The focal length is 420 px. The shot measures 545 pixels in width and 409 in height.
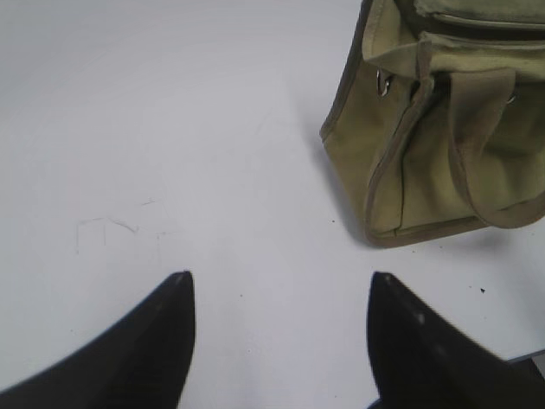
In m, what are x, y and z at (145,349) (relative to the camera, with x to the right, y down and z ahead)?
(-0.024, 0.027, 0.081)

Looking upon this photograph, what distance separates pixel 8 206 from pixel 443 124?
42.0cm

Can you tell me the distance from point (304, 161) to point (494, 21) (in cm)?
23.1

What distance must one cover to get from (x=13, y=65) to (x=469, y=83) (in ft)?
1.942

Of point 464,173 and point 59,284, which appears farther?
point 59,284

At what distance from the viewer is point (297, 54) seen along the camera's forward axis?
63.4 cm

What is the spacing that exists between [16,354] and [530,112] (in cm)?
45.6

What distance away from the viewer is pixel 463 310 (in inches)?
14.95

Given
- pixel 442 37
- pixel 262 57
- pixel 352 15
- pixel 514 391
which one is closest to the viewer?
pixel 514 391

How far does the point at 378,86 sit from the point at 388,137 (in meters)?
0.051

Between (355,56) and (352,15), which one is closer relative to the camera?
(355,56)

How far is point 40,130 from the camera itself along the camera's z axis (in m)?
0.511

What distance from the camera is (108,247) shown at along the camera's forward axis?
41.0 cm

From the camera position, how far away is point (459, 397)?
6.7cm

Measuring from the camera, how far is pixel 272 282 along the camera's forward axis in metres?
0.392

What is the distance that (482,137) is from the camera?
316mm

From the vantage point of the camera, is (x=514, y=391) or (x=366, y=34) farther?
(x=366, y=34)

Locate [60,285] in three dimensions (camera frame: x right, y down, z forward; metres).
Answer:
(-0.187, 0.072, 0.383)

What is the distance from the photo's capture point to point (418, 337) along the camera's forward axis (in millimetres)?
86

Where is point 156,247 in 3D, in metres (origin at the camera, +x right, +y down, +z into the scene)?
(-0.112, 0.041, 0.411)

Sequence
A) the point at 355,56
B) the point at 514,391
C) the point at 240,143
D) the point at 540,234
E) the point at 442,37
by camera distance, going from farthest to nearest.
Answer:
the point at 240,143
the point at 540,234
the point at 355,56
the point at 442,37
the point at 514,391

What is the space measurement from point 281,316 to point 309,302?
0.028m

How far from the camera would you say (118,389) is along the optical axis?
6.8 cm
